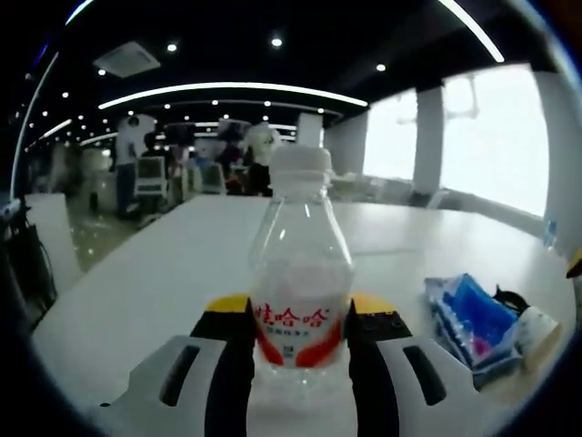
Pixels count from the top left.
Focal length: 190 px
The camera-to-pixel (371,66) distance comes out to 251cm.
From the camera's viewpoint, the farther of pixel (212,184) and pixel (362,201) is pixel (362,201).
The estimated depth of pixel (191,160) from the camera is 290cm.
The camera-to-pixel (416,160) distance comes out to 273cm.
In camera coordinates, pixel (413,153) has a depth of 290cm.
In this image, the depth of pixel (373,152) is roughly 409cm.
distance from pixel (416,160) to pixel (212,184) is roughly 317cm
